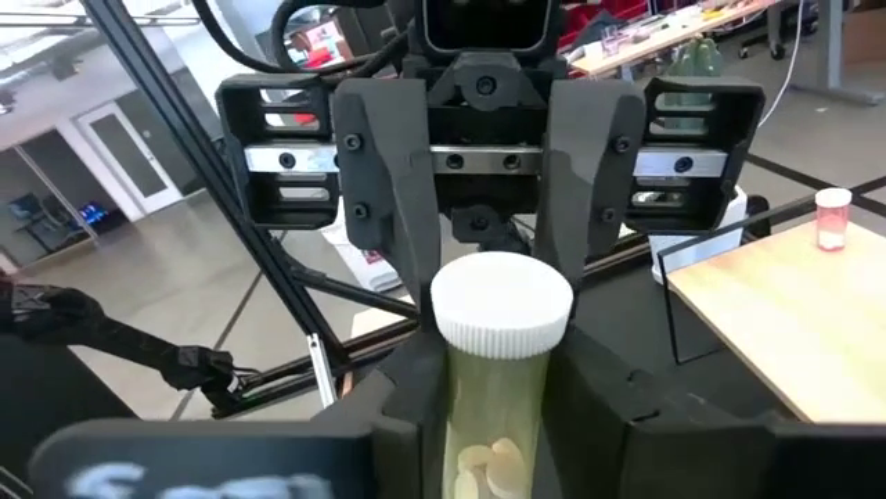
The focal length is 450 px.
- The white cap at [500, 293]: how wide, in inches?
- 1.1 inches or so.
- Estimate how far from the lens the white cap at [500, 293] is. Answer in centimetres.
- 9.0 centimetres from the camera.
